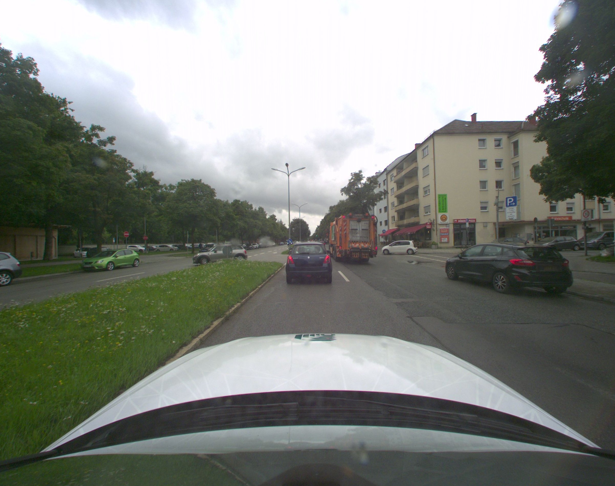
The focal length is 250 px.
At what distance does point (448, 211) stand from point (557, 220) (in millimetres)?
12772

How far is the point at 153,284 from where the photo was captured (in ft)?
23.4

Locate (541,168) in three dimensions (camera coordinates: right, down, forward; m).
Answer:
(15.67, -4.93, 16.21)

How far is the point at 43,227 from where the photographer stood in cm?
2481

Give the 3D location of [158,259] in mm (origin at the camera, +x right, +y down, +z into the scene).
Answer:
(-17028, 1847, 28784)

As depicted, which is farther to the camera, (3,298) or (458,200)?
(458,200)

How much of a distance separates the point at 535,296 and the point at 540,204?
108 feet

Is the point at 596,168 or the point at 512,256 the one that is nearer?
the point at 512,256

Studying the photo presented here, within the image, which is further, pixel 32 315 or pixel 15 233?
pixel 15 233

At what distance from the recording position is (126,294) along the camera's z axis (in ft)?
21.1

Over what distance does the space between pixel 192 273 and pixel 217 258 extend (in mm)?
8084

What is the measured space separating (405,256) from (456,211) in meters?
14.8

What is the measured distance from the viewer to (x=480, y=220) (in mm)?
31690

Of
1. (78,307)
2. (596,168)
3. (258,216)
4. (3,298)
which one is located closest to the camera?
(78,307)

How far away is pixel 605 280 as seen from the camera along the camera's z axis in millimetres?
7864

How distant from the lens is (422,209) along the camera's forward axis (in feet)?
118

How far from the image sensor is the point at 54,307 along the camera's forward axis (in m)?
5.06

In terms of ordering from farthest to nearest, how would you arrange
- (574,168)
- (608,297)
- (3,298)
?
1. (574,168)
2. (3,298)
3. (608,297)

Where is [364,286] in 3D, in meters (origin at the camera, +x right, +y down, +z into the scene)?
(1.92, 1.44, 8.34)

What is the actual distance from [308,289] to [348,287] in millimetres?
1300

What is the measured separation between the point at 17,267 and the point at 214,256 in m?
9.12

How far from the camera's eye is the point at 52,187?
1457cm

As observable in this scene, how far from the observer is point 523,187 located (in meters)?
30.2
